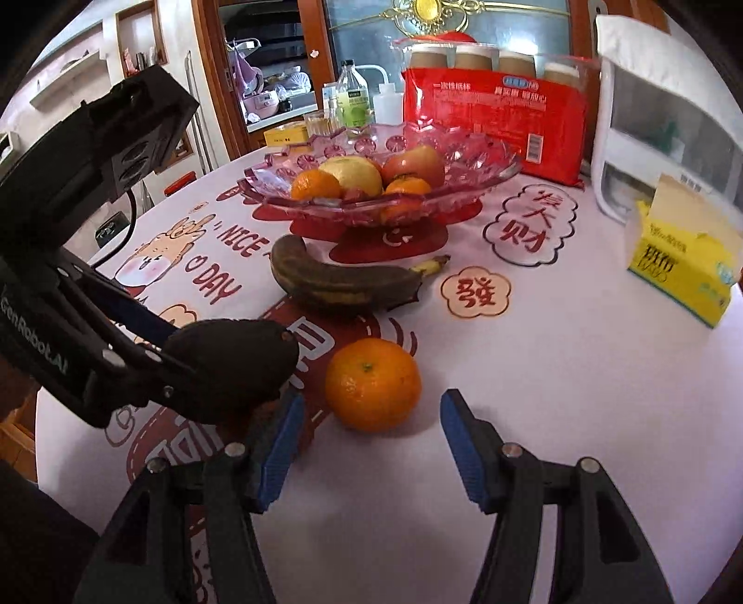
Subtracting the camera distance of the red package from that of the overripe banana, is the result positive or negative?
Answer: negative
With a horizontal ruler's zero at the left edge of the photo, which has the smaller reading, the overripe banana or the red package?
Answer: the overripe banana
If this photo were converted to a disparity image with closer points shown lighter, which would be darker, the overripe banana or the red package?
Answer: the red package
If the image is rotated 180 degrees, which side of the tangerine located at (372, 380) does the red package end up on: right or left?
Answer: left
